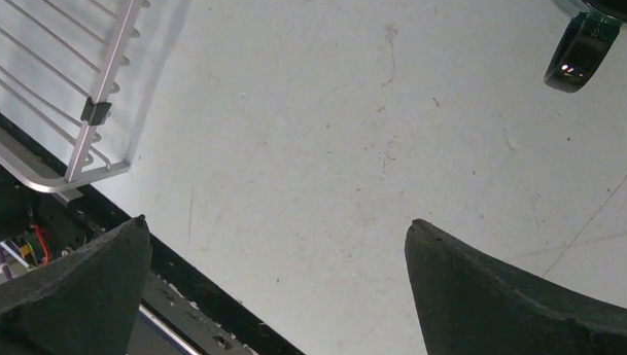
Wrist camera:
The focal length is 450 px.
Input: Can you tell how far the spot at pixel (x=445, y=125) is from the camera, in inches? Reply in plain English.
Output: The spot at pixel (x=445, y=125) appears at a camera distance of 12.1 in.
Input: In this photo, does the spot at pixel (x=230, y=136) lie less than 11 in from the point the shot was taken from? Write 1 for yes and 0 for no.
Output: 0
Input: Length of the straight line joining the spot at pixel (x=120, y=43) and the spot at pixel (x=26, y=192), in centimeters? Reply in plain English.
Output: Taking depth into account, the spot at pixel (x=120, y=43) and the spot at pixel (x=26, y=192) are 25.2 cm apart.
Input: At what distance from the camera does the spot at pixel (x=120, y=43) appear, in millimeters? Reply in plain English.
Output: In this image, the depth of the spot at pixel (x=120, y=43) is roughly 308 mm.
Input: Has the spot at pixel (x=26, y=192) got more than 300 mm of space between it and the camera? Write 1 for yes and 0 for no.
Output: 1
